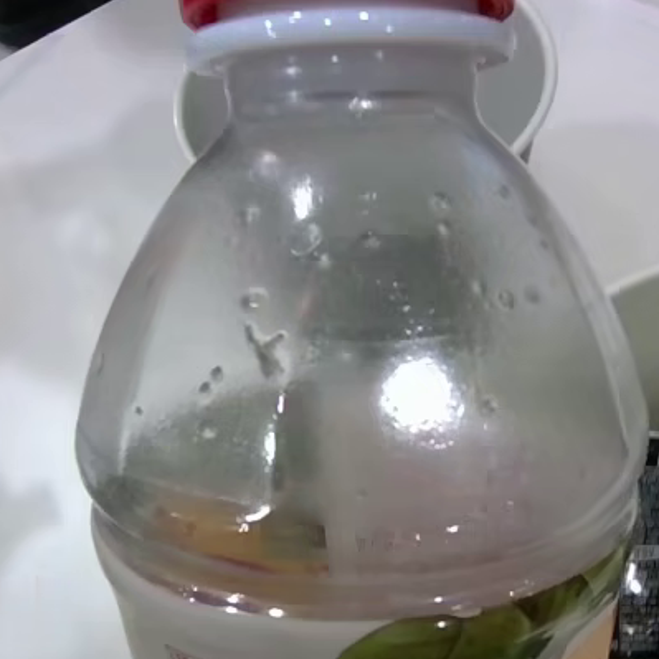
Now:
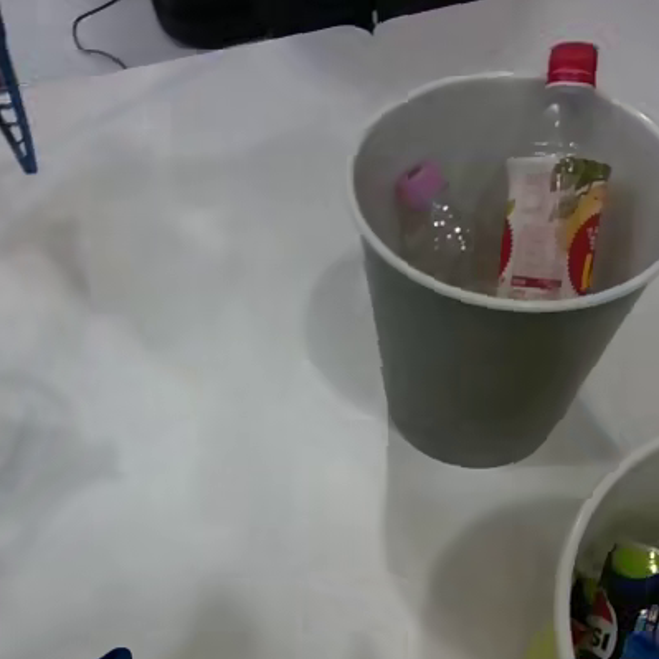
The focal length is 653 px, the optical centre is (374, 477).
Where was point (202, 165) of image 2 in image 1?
[56, 170]
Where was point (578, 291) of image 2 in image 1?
hidden
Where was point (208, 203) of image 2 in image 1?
[74, 208]
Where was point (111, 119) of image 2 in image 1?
out of view
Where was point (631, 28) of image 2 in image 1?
out of view
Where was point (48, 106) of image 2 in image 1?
out of view
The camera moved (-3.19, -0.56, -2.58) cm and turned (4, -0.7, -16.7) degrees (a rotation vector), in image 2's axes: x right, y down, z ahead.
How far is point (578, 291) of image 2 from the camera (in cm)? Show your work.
Same point in image 1: hidden, so can't triangulate
Estimated depth ≈ 42.2 cm
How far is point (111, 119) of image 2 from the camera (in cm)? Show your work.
Same point in image 1: out of view, so can't triangulate
Estimated depth ≈ 76.0 cm
